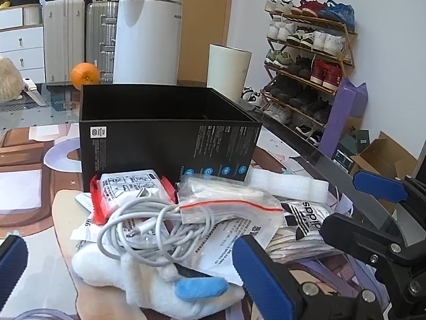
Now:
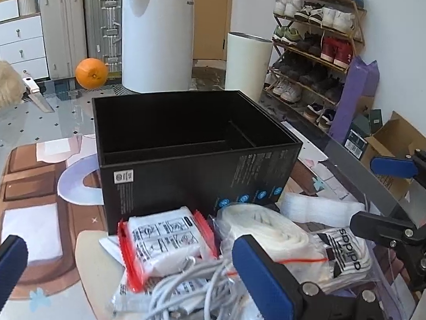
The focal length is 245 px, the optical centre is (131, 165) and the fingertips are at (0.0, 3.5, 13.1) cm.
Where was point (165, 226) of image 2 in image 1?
[131, 178]
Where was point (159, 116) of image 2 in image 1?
[139, 104]
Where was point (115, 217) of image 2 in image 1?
[90, 173]
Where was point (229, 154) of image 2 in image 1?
[190, 122]
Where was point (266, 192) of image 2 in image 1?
[230, 168]
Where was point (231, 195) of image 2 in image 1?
[196, 166]
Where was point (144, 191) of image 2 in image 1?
[116, 152]
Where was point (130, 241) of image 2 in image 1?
[100, 189]
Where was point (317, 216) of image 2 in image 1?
[279, 189]
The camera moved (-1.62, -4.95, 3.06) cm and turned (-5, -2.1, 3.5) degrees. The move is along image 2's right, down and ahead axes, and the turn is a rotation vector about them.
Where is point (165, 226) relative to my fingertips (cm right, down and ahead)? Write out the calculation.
In image 1: (131, 178)
Lens distortion: small
Without the rotation = (131, 178) rotated by (5, 2.1, -3.5) degrees = (140, 156)
Parallax in y = 156 - 226 = -70 px
Pixels from centre = 156 - 165 = -9 px
Depth = (focal length * move down - pixels from centre * move ahead) / parallax = (245 * (-4.95) - (-9) * 3.06) / (-70) = (-1212.75 - (-27.54)) / (-70) = -1185.21 / (-70) = 16.9 cm
Right of the camera = (x - centre x) * depth / focal length = (165 - 131) * 16.9 / 245 = 2.3 cm
Down from the camera = (y - centre y) * depth / focal length = (226 - 165) * 16.9 / 245 = 4.2 cm
Offset = (right, down, depth) - fingertips = (2.3, 4.2, 16.9) - (0.0, 3.5, 13.1) = (2.3, 0.7, 3.8) cm
If I closed now, would that point be between the fingertips? no
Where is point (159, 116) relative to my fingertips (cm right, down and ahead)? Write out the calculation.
In image 1: (139, 104)
Lens distortion: small
Without the rotation = (139, 104) rotated by (5, 2.1, -3.5) degrees = (144, 80)
Parallax in y = 80 - 116 = -36 px
Pixels from centre = 80 - 165 = -85 px
Depth = (focal length * move down - pixels from centre * move ahead) / parallax = (245 * (-4.95) - (-85) * 3.06) / (-36) = (-1212.75 - (-260.1)) / (-36) = -952.65 / (-36) = 26.5 cm
Right of the camera ≈ 3.2 cm
Down from the camera ≈ -5.4 cm
Offset = (right, down, depth) - fingertips = (3.2, -5.4, 26.5) - (0.0, 3.5, 13.1) = (3.2, -8.9, 13.4) cm
If I closed now, would that point be between the fingertips? no
